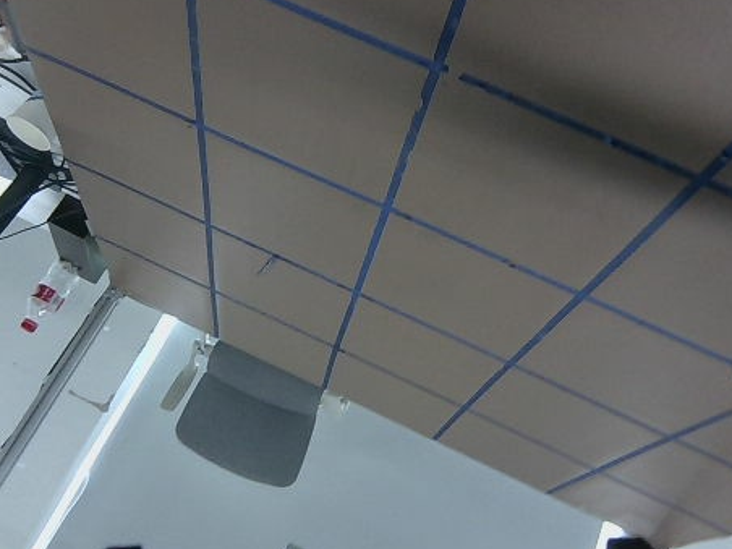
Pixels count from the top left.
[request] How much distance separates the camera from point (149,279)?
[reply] approx. 1.38 m
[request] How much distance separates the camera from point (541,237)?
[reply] approx. 0.80 m
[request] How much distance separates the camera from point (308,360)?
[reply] approx. 1.40 m
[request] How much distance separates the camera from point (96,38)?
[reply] approx. 0.81 m
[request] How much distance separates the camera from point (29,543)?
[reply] approx. 2.35 m
